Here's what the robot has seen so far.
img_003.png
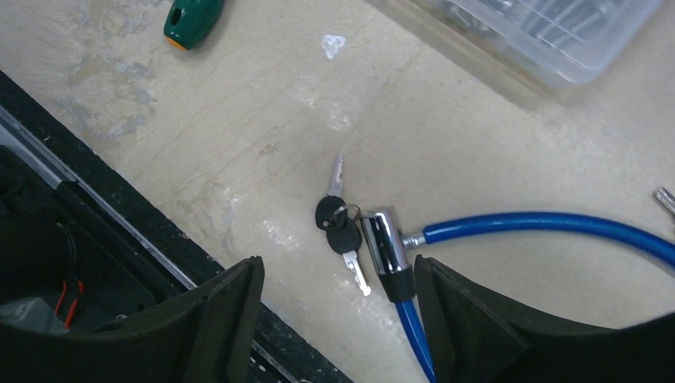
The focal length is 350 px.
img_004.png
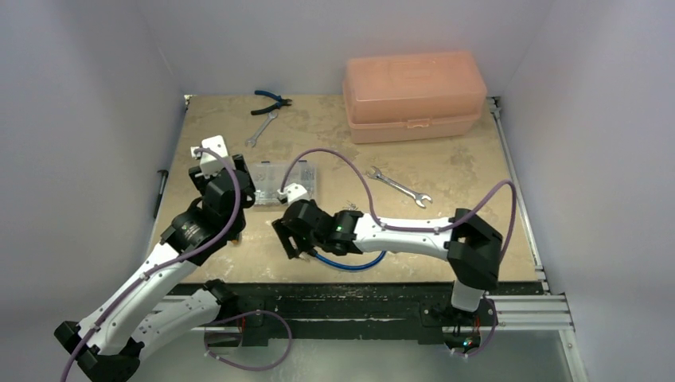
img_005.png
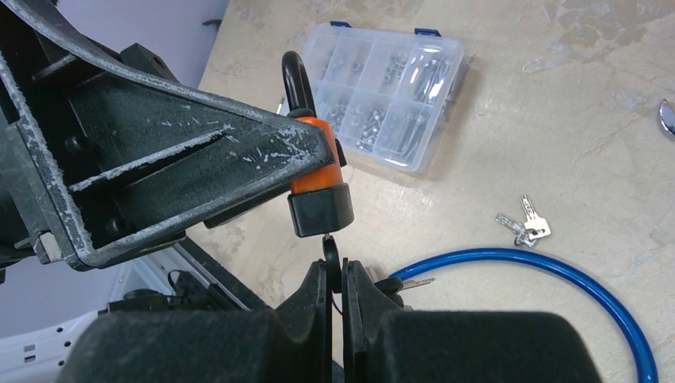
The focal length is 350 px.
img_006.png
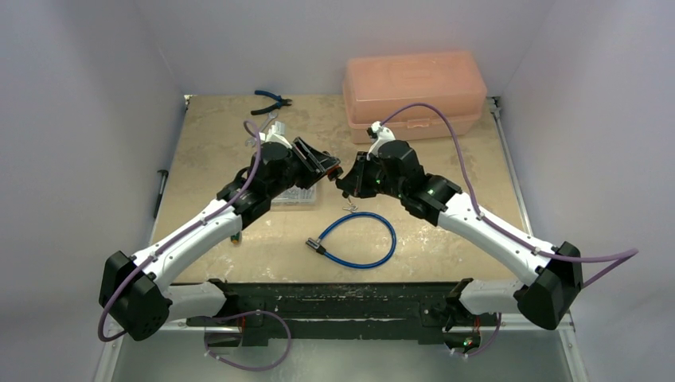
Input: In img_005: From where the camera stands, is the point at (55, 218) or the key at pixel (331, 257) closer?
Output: the point at (55, 218)
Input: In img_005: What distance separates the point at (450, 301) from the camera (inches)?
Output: ~13.4 inches
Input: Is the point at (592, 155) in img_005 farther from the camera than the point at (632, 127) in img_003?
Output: yes
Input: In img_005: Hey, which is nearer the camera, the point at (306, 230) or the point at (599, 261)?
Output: the point at (306, 230)
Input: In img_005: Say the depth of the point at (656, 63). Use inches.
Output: ~10.9 inches
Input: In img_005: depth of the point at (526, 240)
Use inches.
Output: ~12.2 inches
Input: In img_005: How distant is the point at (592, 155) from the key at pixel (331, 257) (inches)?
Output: ~10.8 inches
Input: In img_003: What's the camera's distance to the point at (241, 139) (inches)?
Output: ~10.1 inches
